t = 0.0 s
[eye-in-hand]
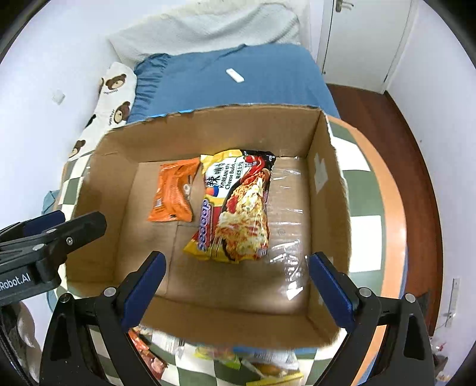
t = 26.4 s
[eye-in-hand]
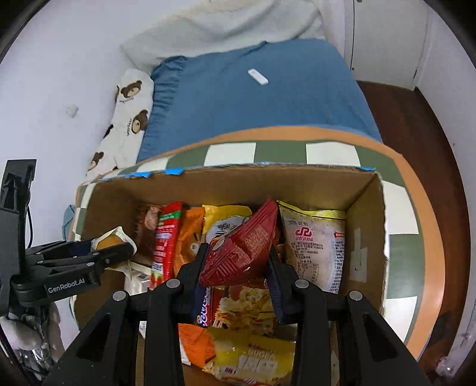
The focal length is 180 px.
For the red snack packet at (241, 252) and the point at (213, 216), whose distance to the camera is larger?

the point at (213, 216)

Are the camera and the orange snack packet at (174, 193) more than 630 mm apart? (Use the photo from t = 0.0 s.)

no

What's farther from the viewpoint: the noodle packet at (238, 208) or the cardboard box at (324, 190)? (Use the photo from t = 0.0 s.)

the noodle packet

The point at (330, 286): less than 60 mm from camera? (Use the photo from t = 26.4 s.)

no

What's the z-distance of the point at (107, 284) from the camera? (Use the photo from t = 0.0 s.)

231 mm

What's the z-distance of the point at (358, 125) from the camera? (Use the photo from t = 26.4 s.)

561 mm

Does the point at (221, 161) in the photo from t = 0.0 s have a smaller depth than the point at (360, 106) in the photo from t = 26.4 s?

yes

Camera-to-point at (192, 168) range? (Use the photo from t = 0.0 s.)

283 mm

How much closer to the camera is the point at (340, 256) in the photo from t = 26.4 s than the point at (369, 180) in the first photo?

77 mm

